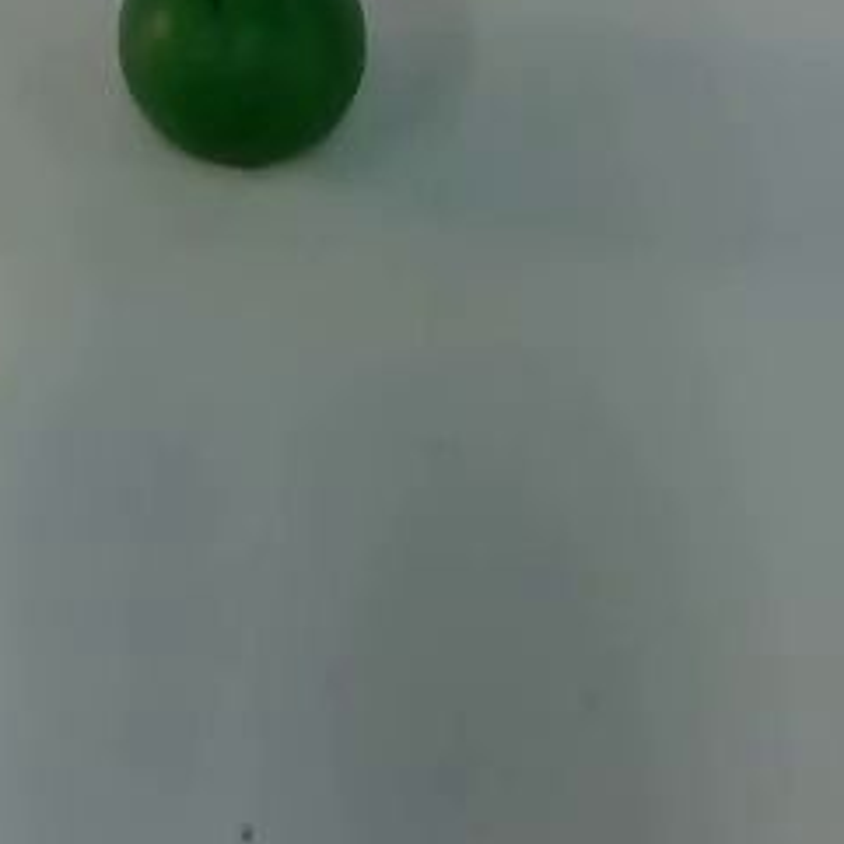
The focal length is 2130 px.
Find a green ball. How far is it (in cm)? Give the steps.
Pixel: (239, 15)
Edge pixels: (120, 40), (362, 40)
Apparent size = 362 - 120 = 242 px
True size ≈ 4.2 cm
Depth = focal length × true size / apparent size = 2130 × 4.2 / 242 = 37.0 cm
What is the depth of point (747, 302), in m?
0.39
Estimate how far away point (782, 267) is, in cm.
39.5
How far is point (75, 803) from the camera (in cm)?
36.3
